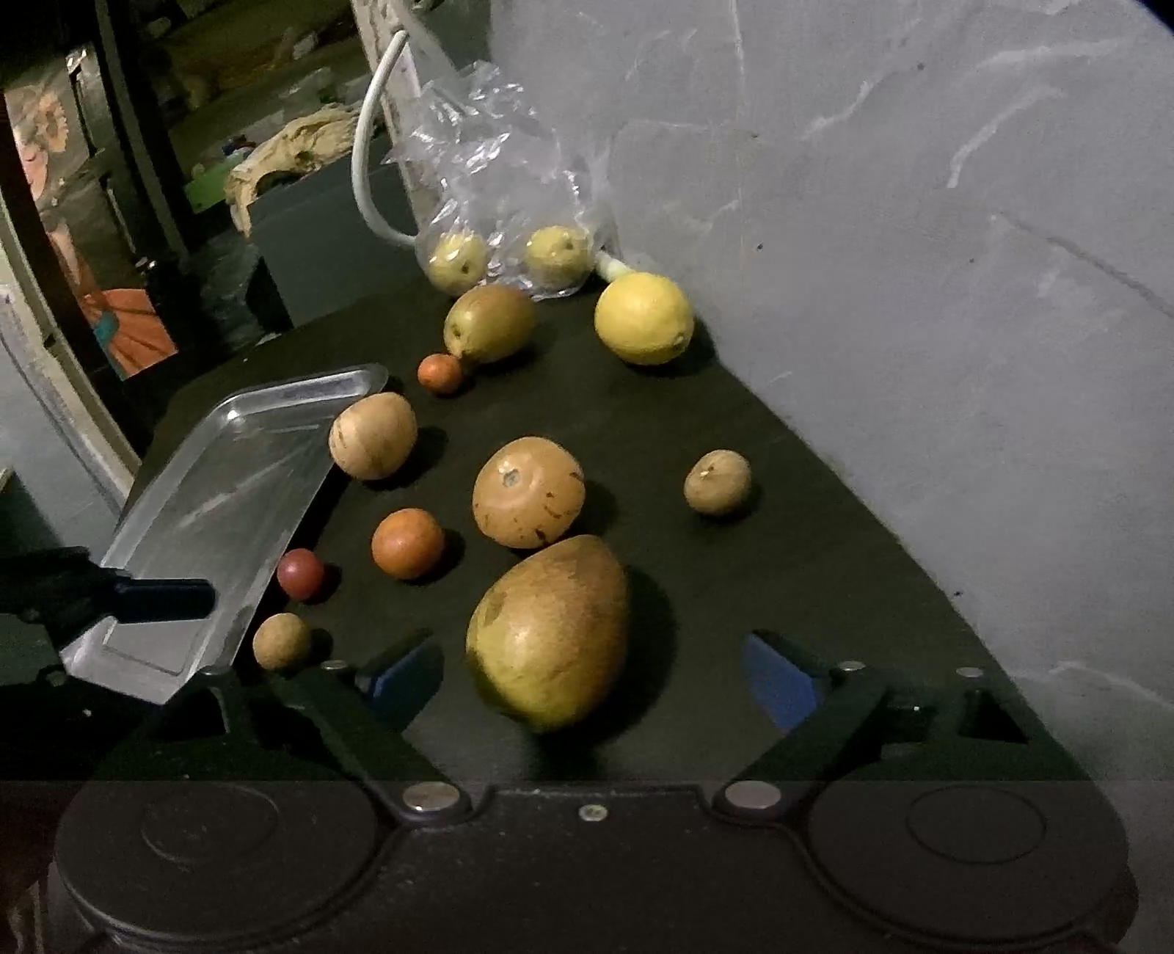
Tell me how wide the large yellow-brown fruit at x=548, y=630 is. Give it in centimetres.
About 5.5 cm
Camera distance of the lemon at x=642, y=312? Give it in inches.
About 11.5 in
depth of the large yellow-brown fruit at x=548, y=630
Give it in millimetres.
About 154 mm
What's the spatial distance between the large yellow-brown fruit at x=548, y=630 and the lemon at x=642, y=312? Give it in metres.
About 0.202 m
